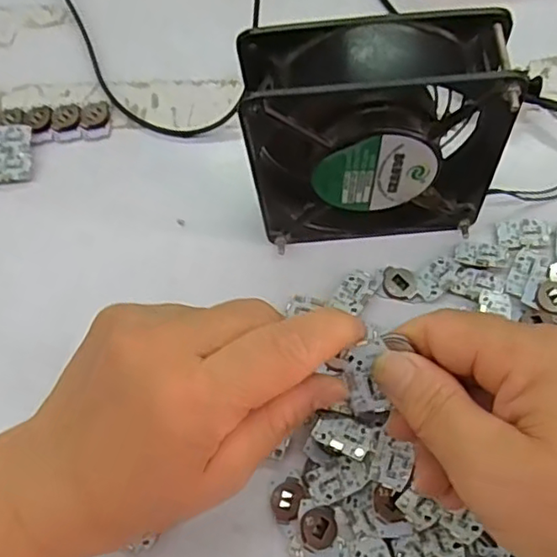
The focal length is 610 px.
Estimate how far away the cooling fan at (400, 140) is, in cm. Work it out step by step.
Endpoints: (237, 113), (518, 113)
Real size ≈ 14.1 cm
Size in the image = 518 − 237 = 281 px
Depth = focal length × real size / size in the image = 610 × 14.1 / 281 = 30.6 cm
